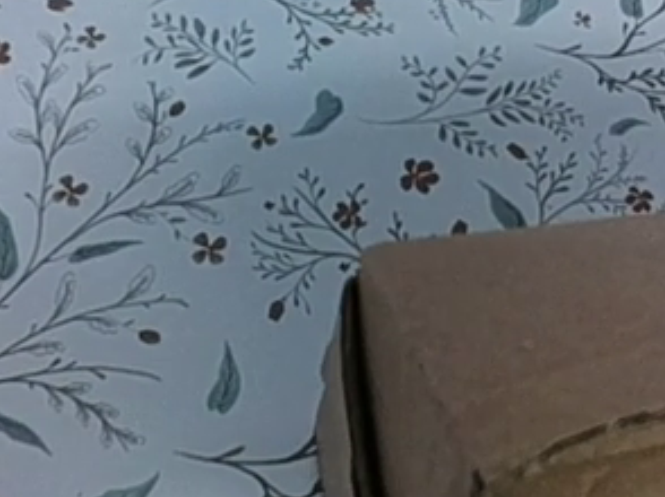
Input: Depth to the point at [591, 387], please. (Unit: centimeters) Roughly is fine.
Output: Roughly 8 cm
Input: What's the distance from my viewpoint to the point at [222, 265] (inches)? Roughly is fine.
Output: Roughly 12 in
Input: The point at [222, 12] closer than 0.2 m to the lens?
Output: No
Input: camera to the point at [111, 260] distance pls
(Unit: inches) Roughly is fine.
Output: Roughly 12 in
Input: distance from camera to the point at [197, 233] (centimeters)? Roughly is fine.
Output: Roughly 30 cm
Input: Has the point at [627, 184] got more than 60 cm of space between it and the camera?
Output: No
